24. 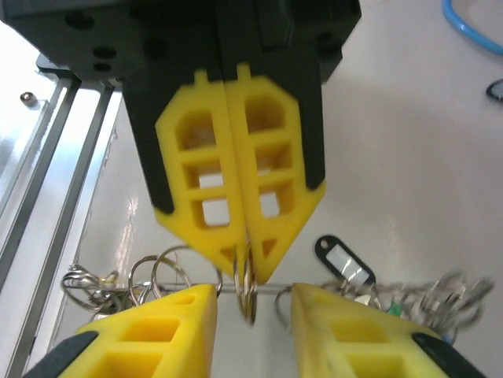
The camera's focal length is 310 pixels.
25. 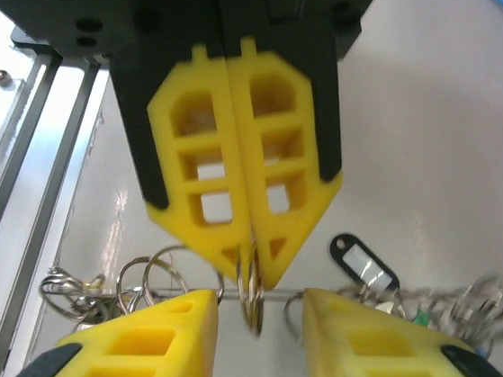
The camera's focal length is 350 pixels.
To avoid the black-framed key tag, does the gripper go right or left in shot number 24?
Left
